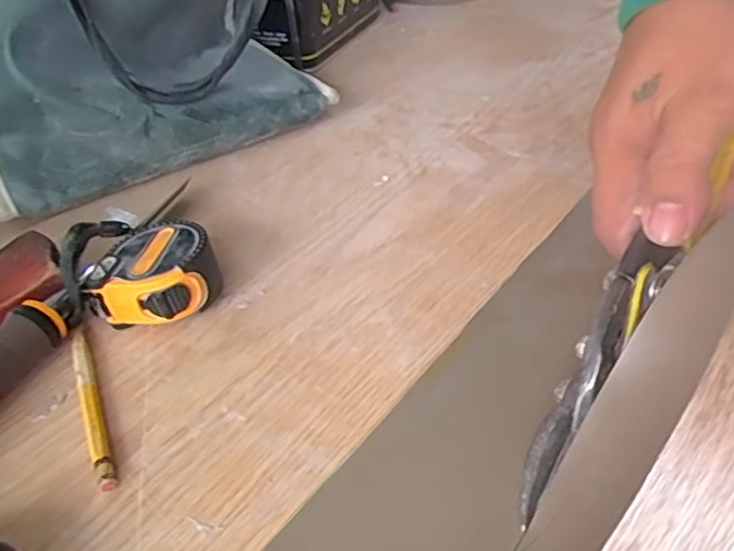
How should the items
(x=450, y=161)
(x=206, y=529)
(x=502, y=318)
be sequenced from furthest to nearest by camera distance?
(x=450, y=161), (x=502, y=318), (x=206, y=529)

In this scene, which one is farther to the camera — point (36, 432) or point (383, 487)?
point (36, 432)

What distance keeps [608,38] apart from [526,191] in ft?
0.95

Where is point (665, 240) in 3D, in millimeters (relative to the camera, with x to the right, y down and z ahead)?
(121, -14, 268)

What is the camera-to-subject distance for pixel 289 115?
1.684 ft

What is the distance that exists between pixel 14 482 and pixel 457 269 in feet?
0.81

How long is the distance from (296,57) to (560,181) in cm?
29.3

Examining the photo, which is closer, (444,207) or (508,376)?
(508,376)

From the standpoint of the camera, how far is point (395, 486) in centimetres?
27.6

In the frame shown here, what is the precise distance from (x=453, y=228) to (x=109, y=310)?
208 mm

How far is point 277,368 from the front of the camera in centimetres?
33.5

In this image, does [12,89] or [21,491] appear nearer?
[21,491]

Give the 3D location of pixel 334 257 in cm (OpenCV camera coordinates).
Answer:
(-2.0, -1.1, 40.3)

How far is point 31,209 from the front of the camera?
0.46 metres

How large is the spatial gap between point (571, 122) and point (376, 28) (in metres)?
0.29

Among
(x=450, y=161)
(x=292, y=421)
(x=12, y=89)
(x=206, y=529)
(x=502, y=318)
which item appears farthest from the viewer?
(x=450, y=161)

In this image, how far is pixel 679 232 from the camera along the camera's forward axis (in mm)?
266

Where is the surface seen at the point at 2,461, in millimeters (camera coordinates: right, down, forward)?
(-166, 84, 301)

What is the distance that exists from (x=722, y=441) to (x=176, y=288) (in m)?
0.27

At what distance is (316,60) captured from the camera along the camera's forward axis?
629mm

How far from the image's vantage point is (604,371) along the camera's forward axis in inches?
10.33

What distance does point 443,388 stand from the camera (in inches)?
12.37

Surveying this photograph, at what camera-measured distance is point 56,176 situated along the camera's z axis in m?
0.45
